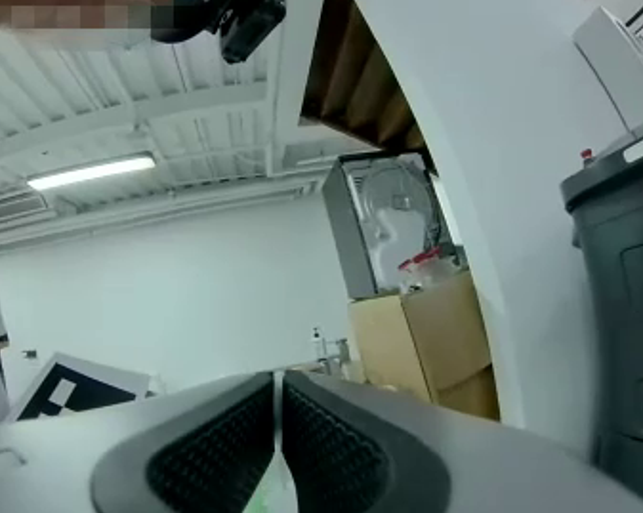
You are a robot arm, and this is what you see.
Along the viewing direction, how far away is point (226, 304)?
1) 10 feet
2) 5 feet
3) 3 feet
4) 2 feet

1

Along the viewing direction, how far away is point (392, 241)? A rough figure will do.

5 feet

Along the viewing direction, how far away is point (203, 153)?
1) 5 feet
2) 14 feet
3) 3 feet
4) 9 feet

4

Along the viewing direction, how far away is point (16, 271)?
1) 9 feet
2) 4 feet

1

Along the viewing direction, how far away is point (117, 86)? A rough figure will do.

5 feet

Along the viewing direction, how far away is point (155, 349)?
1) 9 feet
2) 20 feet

1

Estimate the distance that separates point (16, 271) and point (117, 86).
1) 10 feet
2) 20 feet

1

